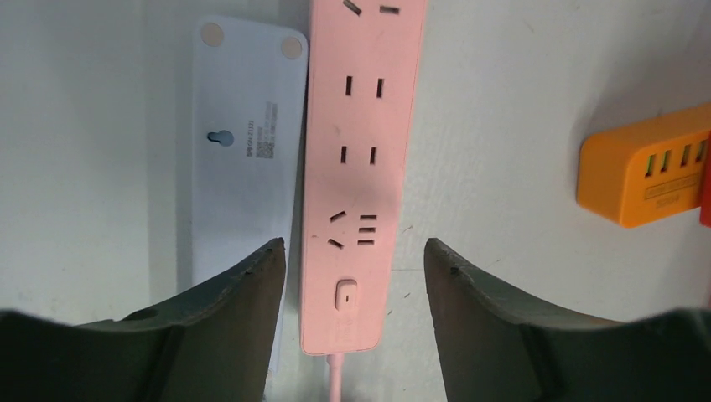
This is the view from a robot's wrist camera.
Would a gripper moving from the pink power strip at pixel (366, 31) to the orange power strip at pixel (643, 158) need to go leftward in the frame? no
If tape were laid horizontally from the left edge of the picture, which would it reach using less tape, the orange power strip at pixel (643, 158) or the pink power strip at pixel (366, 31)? the pink power strip
